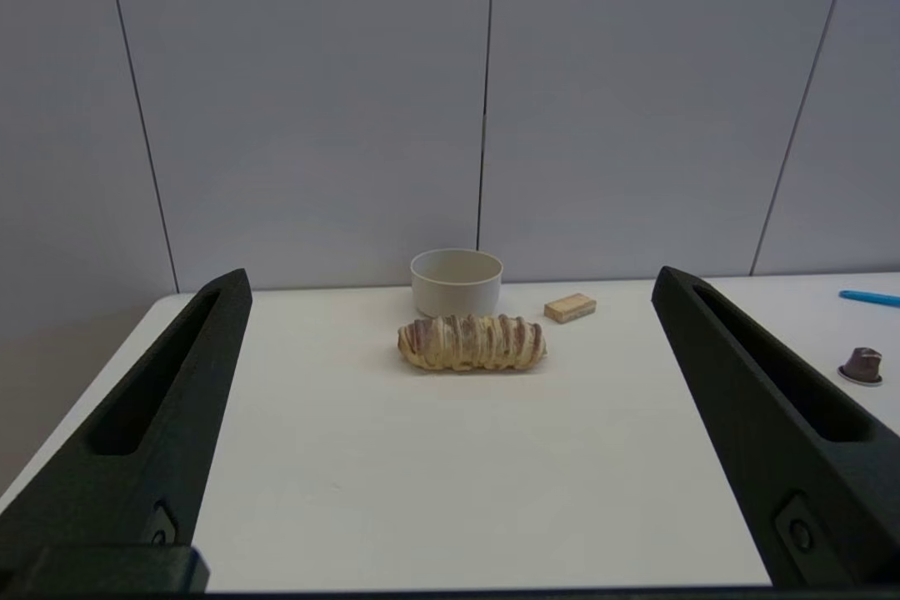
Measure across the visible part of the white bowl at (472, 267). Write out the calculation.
Physical size ≈ 10.2 cm
Edge pixels: (412, 283), (500, 281)
Apparent size = √((500 - 412)² + (283 - 281)²) = 88 px
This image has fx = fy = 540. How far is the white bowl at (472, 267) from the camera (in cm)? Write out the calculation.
Depth = focal length × physical size / apparent size = 540 × 10.2 / 88 = 62.6 cm
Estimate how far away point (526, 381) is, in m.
0.54
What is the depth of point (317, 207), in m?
0.68
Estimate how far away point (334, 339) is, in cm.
61.1
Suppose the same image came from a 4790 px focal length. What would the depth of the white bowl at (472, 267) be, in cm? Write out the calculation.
Depth = focal length × physical size / apparent size = 4790 × 10.2 / 88 = 555.2 cm
